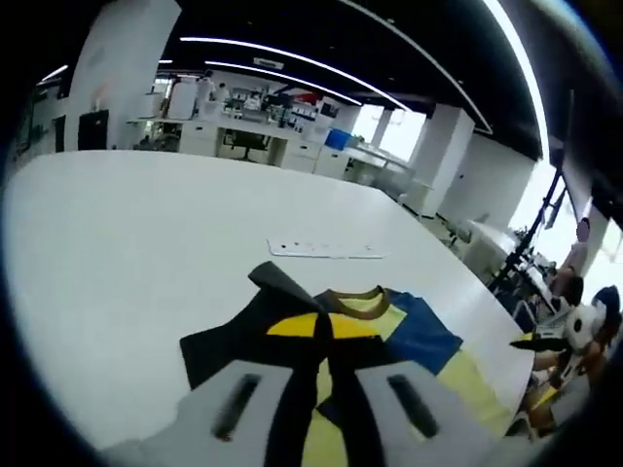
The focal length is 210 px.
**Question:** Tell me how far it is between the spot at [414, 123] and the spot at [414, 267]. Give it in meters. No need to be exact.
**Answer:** 5.9 m

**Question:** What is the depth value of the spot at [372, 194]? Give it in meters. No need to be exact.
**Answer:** 1.1 m

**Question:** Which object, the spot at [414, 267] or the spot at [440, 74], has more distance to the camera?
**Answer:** the spot at [440, 74]

